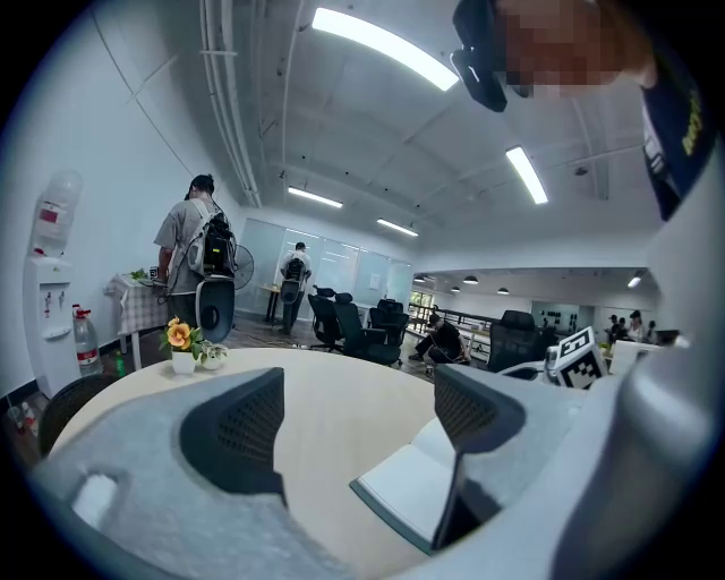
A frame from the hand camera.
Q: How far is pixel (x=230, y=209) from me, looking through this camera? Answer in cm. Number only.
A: 296.7
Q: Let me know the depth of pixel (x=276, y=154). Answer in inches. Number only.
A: 113.6
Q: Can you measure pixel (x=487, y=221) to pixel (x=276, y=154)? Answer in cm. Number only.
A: 523.0
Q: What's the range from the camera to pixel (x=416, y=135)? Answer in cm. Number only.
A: 219.7
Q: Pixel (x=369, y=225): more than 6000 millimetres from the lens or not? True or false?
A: false
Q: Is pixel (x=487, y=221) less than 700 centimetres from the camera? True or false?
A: true
